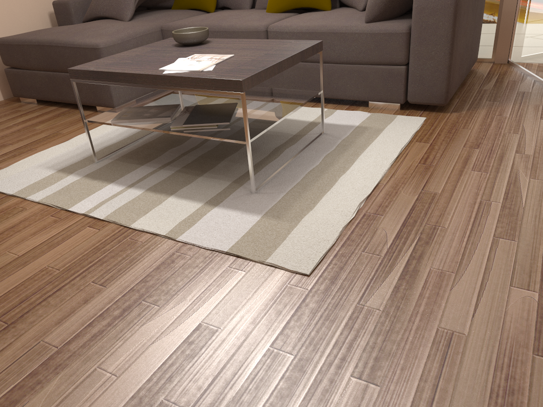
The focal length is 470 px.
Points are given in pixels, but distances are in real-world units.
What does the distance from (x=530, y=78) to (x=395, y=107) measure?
1.23 m

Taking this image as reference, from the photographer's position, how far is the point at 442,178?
7.46ft

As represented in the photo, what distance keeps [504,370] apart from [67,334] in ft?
4.34

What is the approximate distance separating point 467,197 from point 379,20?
154cm

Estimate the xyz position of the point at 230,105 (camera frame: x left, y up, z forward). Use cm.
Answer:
(23, 55, 262)

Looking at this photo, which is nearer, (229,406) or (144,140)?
(229,406)

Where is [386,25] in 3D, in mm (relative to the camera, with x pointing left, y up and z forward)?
(-731, 1136, 2992)

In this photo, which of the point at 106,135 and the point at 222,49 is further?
the point at 106,135

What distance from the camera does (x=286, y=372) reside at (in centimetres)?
133

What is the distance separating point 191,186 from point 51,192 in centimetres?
76

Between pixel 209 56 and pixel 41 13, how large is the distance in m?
2.93

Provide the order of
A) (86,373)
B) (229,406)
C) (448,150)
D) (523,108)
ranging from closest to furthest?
1. (229,406)
2. (86,373)
3. (448,150)
4. (523,108)

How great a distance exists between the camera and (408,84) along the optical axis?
309 cm

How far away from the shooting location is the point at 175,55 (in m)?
2.58

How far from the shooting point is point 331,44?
318 centimetres

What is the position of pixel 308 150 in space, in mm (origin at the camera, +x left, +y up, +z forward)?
(-214, 306, 2697)

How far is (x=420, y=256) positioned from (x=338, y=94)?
1.86 m

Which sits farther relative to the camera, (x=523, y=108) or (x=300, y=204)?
(x=523, y=108)

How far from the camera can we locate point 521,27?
3759mm

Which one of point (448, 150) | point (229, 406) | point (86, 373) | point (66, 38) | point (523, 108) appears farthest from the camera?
point (66, 38)

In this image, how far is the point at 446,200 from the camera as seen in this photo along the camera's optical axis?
209cm

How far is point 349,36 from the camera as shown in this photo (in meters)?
3.10

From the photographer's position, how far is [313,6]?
3.68 metres
